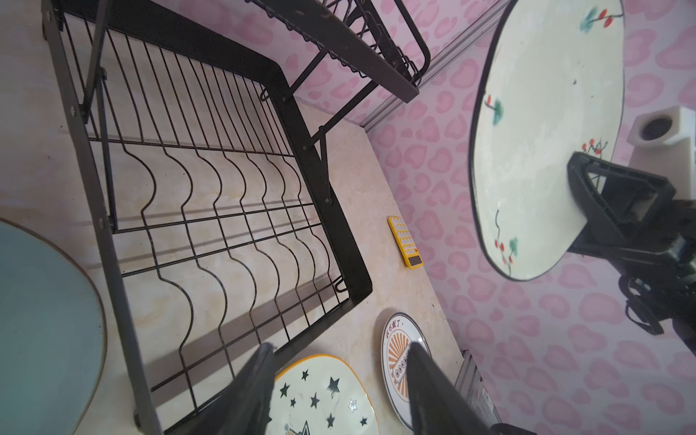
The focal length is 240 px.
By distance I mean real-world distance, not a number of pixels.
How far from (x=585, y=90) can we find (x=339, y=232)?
30.2 cm

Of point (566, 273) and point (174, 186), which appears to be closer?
point (174, 186)

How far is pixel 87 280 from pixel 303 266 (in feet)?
0.771

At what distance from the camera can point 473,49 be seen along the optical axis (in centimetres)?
65.6

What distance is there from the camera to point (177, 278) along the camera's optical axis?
251mm

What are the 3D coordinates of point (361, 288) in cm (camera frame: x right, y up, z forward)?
(3.6, -10.5, 38.7)

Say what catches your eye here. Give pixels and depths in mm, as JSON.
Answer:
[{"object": "yellow calculator", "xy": [404, 241], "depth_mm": 660}]

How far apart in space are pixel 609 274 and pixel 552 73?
0.637 meters

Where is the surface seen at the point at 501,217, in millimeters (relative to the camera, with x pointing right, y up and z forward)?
(101, 0, 150)

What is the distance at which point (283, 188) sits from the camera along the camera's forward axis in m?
0.410

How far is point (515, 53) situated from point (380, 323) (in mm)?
433

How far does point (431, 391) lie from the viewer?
0.070 metres

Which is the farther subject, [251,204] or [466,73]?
[466,73]

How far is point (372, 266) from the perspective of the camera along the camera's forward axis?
0.520m

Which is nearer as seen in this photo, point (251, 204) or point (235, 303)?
point (235, 303)

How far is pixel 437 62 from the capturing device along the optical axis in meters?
0.685

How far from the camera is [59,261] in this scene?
0.619ft

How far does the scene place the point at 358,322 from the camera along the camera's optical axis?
421 mm
